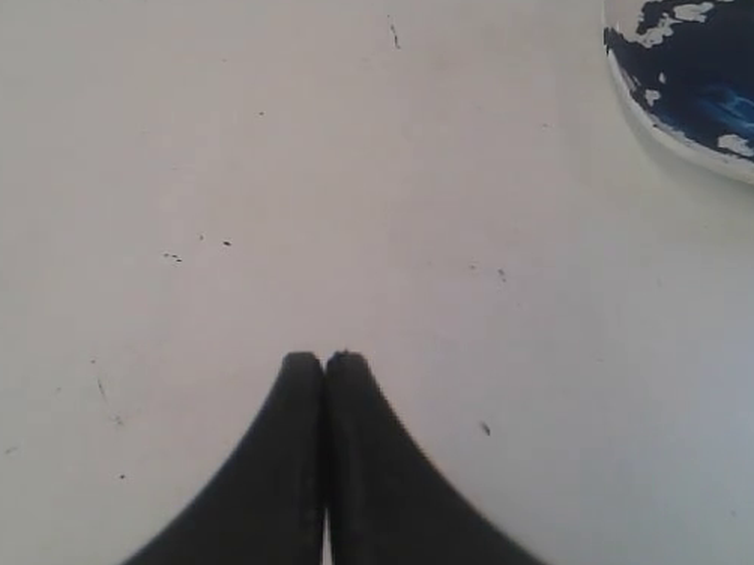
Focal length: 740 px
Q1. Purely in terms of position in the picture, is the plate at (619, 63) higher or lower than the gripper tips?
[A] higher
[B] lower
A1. A

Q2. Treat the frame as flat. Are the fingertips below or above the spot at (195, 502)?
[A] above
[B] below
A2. A

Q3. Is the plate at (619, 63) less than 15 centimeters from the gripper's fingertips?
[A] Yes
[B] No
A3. B

